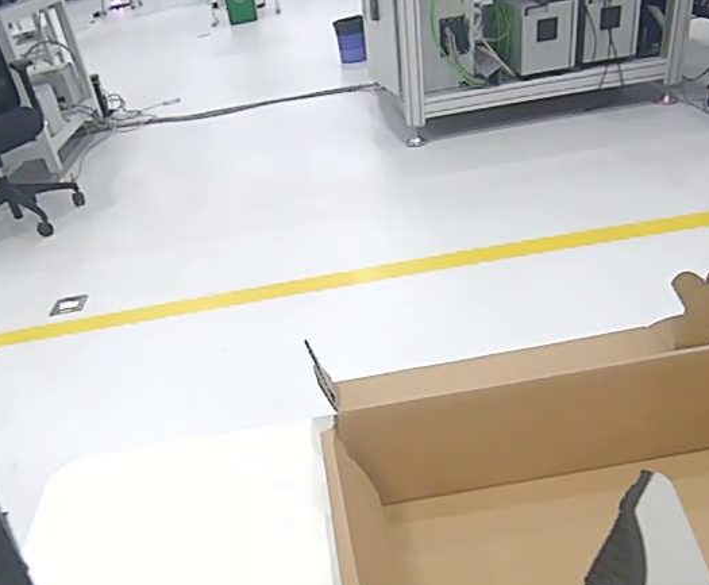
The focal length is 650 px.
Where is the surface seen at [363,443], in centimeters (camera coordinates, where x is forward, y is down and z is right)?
(38.9, 9.1, 0.7)

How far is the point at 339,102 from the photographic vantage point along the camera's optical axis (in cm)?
379.0

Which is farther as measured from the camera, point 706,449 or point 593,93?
point 593,93

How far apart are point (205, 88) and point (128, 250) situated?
84.05 inches

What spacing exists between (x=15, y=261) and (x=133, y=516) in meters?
2.667

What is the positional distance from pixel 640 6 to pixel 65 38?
3147mm

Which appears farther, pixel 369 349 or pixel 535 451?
pixel 369 349

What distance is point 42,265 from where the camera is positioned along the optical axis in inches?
103.71

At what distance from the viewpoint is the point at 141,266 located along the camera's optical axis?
2488mm

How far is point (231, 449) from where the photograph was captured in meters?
0.468

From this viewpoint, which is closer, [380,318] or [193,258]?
[380,318]

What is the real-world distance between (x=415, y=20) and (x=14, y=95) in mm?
1747

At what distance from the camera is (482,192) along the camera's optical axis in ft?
8.672

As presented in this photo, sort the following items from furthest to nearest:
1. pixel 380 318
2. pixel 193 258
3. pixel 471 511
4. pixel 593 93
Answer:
pixel 593 93 > pixel 193 258 > pixel 380 318 > pixel 471 511

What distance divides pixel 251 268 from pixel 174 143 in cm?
160.8

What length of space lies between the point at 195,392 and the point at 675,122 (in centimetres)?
237.6

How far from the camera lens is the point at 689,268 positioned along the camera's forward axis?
6.693 feet

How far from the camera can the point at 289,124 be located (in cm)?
362.2

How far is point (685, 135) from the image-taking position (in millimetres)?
2876

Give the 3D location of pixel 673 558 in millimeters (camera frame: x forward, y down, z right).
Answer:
(96, 40, 49)

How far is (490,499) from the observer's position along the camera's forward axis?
390 mm

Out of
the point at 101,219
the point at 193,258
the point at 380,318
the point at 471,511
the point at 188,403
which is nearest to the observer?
the point at 471,511

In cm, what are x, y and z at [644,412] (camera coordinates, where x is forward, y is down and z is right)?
(40.0, 7.2, 17.7)
